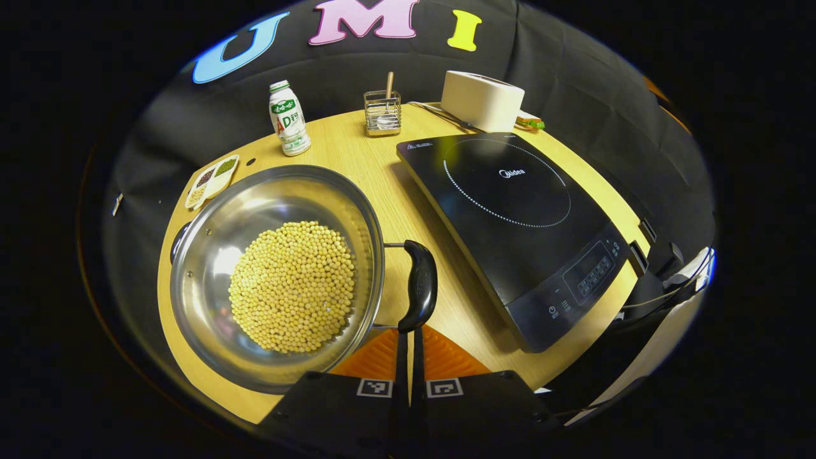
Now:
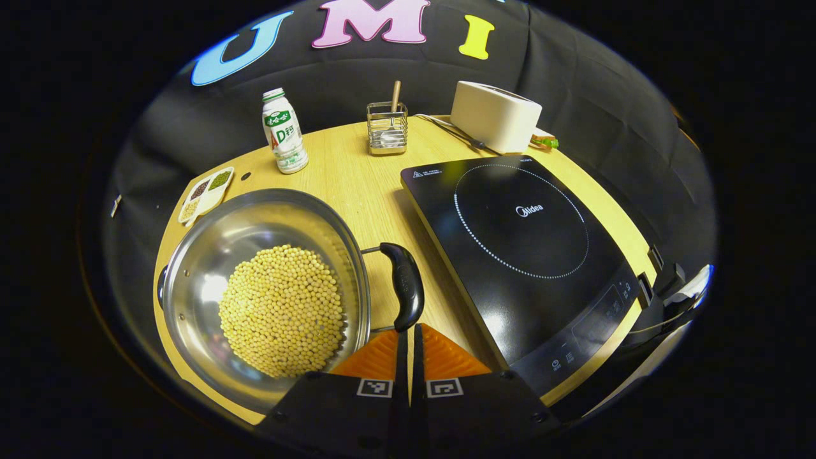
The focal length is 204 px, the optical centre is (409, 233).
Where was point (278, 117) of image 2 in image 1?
[285, 105]
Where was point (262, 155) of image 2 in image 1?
[266, 143]
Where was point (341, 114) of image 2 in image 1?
[337, 104]
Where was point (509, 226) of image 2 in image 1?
[495, 186]
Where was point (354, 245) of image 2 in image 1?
moved
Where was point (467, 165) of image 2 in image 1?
[455, 139]
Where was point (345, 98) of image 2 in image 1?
[341, 90]
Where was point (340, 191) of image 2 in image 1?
[342, 167]
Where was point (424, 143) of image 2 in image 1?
[417, 125]
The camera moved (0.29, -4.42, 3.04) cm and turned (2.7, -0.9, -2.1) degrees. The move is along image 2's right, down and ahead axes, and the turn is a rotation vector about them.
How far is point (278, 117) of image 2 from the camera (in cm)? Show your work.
Same point in image 1: (285, 105)
Lens distortion: too large to triangulate
Depth by eye ≈ 23.8 cm
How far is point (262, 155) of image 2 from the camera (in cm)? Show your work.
Same point in image 1: (266, 143)
Lens distortion: too large to triangulate
Depth by eye ≈ 39.6 cm
